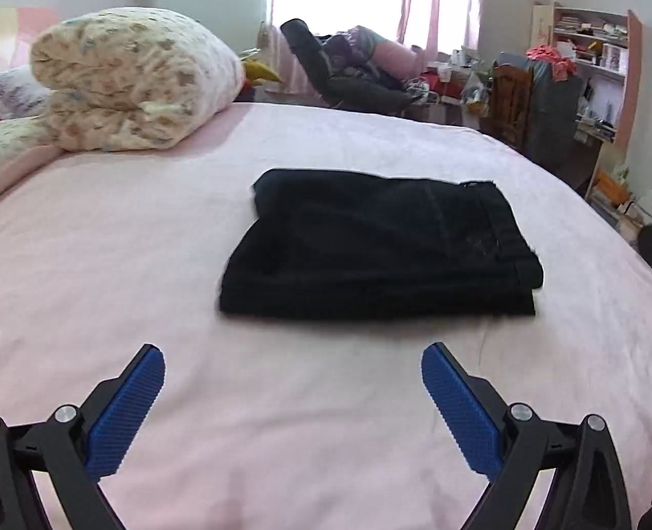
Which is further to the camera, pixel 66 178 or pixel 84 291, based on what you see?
pixel 66 178

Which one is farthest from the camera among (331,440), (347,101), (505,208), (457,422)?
(347,101)

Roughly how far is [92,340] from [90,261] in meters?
0.120

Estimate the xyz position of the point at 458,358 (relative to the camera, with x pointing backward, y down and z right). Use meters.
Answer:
(-0.245, 0.079, 0.115)

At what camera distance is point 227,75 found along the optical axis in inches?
29.48

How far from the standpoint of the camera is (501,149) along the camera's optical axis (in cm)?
102.6

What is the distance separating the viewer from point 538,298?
13.23 inches

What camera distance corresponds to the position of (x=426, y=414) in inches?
7.80

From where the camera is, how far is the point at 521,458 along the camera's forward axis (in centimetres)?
5.1

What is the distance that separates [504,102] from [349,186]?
1885 millimetres

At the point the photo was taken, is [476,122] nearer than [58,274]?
No

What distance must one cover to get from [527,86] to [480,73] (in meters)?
0.448

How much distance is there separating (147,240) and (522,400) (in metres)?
0.417

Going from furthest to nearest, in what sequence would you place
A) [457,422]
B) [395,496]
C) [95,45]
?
[95,45] > [395,496] > [457,422]

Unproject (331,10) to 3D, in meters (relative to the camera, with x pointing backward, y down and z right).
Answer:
(-1.757, -1.866, 0.094)

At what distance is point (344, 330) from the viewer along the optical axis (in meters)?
0.256

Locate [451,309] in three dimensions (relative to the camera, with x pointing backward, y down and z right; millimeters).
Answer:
(-280, 42, 120)

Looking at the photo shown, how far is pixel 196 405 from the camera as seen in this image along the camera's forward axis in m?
0.176

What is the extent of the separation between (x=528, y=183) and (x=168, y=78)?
3.131ft

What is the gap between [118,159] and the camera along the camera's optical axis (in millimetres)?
518

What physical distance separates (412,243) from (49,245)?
0.439 m

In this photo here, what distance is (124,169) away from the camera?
482mm

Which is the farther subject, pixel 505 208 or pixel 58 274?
pixel 505 208
